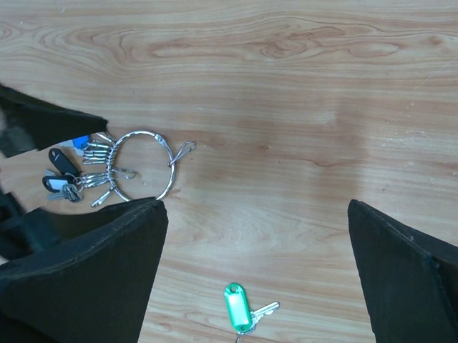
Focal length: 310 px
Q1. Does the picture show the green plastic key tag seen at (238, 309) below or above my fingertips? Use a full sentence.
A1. The green plastic key tag seen at (238, 309) appears below the fingertips in the picture.

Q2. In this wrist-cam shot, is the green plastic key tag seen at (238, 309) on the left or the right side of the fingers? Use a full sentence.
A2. Relative to the end effector, the green plastic key tag seen at (238, 309) falls on the left.

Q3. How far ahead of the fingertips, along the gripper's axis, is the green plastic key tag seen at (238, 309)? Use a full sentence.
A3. The gripper's remaining advance to be level with the green plastic key tag seen at (238, 309) is 0.8 centimetres.

